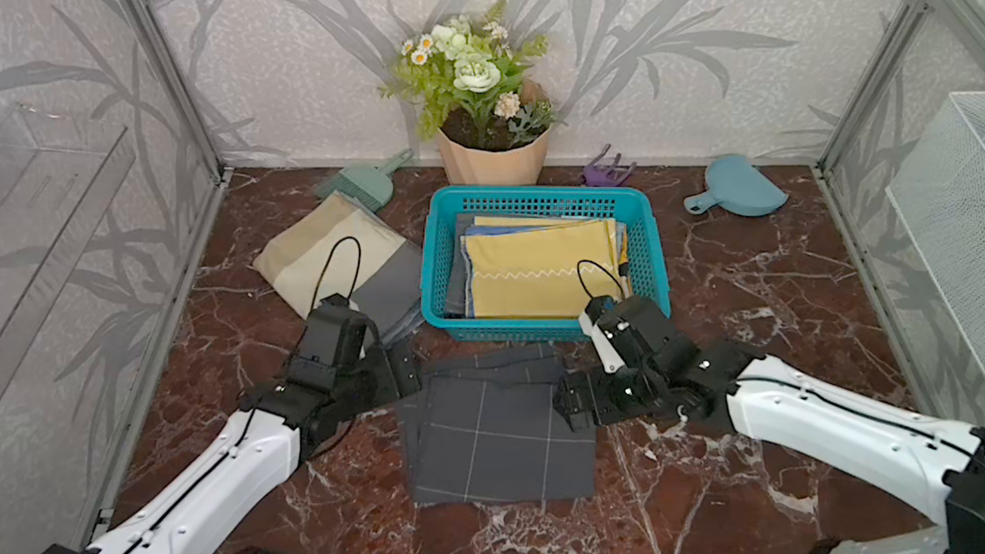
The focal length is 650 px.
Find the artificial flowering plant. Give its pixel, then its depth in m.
(464, 77), 0.913 m
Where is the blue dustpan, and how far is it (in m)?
(733, 183), 1.202 m
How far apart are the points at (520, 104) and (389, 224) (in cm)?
31.1
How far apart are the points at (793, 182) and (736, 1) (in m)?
0.380
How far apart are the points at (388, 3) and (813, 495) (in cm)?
93.1
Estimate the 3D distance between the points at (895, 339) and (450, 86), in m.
0.819
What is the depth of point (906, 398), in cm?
93.8
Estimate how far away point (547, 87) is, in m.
1.142
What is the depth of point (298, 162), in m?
1.261
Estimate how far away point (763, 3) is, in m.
1.028
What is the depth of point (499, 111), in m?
1.040
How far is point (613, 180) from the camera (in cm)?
121.9
